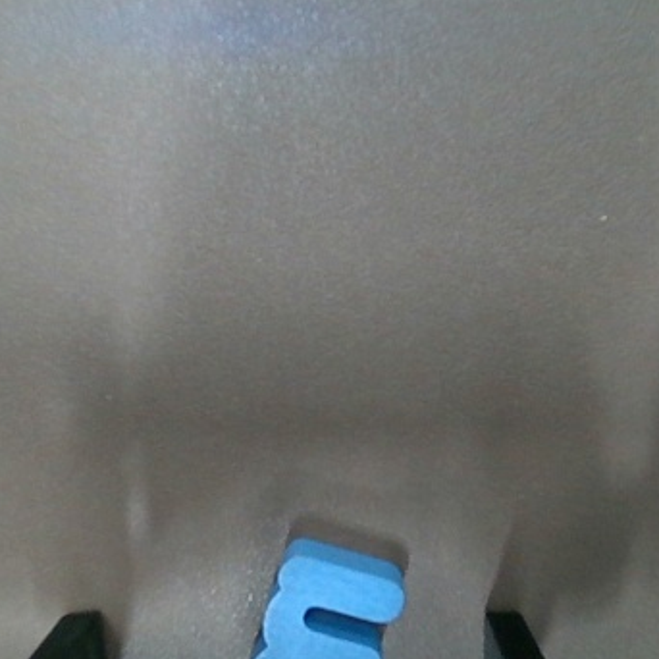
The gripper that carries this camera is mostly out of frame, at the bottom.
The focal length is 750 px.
Q: Depth reading at the blue letter at pixel (324, 640)?
A: 5.4 in
Q: side-to-side offset of the blue letter at pixel (324, 640) from fingertips
A: Right 0.3 in
